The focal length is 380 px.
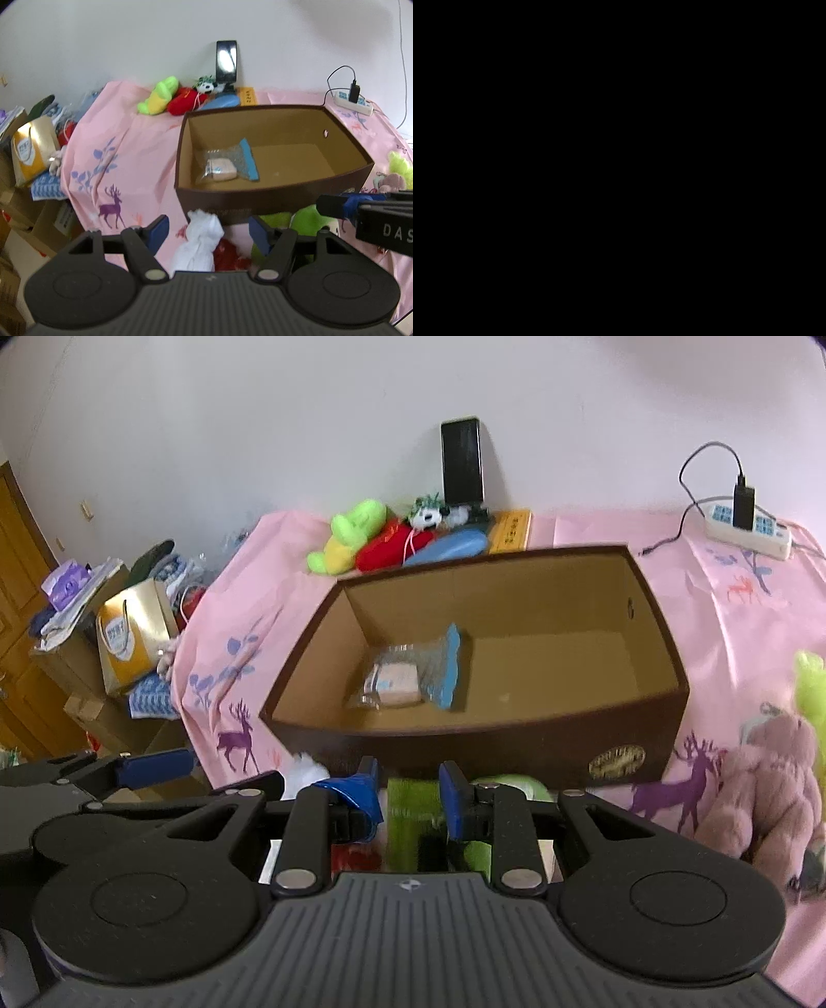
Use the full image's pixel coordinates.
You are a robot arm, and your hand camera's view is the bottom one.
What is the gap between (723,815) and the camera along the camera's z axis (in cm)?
16.1

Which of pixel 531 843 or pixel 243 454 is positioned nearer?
pixel 531 843

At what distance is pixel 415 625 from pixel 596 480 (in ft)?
1.473

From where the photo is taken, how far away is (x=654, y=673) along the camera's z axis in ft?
0.895

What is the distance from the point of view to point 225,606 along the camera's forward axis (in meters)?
0.692

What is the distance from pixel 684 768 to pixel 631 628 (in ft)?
0.504

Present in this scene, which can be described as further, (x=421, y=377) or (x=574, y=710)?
(x=421, y=377)

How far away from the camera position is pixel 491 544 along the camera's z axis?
23.58 inches

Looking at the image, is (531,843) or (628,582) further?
(628,582)

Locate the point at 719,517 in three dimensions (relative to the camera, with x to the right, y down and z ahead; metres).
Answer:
(0.514, -0.260, 0.449)

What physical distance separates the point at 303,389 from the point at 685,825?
89.6 centimetres

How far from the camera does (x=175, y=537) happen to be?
1018 mm

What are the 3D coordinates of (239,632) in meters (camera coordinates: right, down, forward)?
(-0.323, -0.073, 0.667)

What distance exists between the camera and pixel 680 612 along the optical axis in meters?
0.379

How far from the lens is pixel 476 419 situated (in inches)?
21.82

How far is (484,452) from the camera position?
0.609 m

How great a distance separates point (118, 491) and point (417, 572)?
4.268 feet
